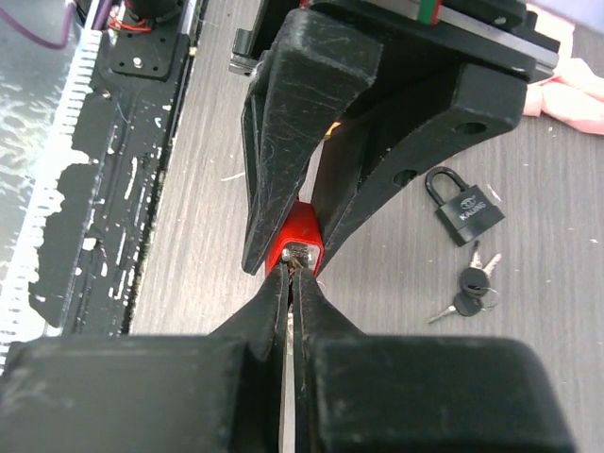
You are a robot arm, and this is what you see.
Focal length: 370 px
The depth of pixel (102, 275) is 0.388 meters.
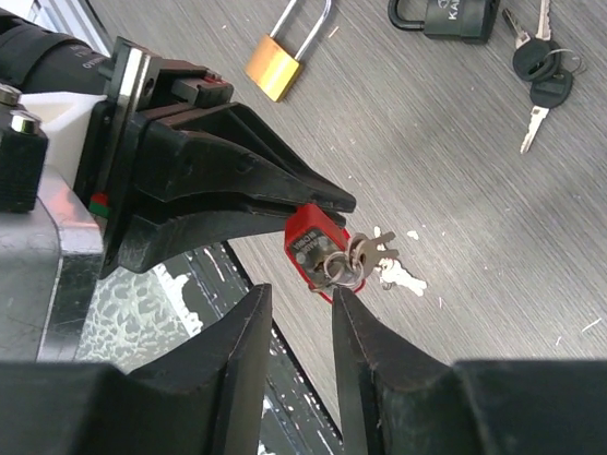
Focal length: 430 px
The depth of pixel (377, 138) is 0.399 meters.
